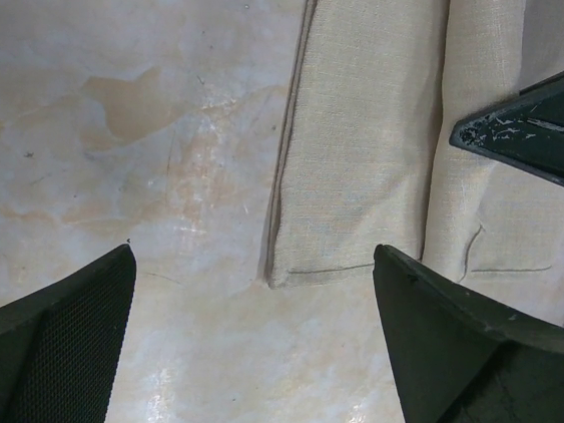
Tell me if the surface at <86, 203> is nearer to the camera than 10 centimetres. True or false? False.
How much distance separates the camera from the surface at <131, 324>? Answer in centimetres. It's about 21.1 centimetres away.
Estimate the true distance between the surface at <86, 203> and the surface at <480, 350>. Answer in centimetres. 15.8 centimetres
